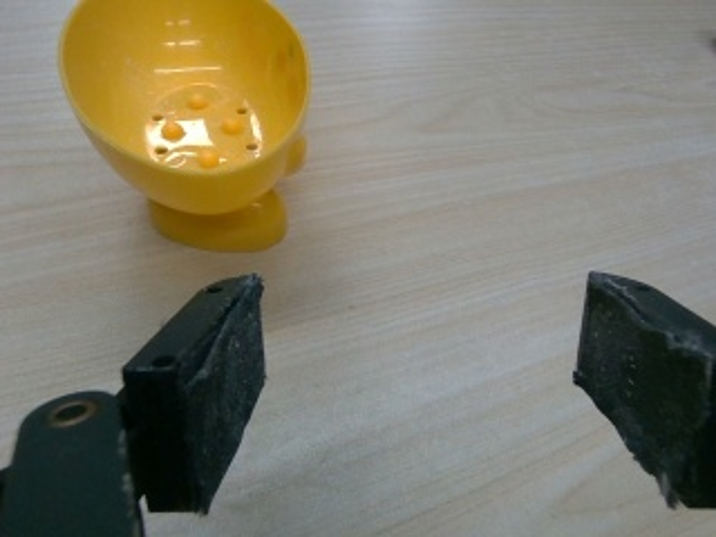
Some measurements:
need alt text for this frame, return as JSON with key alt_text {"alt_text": "A yellow footed cup with small holes in its base, on a light wood-grain surface, with two black gripper fingers in the foreground."}
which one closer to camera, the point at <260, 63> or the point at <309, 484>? The point at <309, 484> is closer.
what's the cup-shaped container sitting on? a wood-grain tabletop
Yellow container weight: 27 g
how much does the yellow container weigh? The yellow container weighs 27 g.
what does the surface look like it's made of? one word Wood
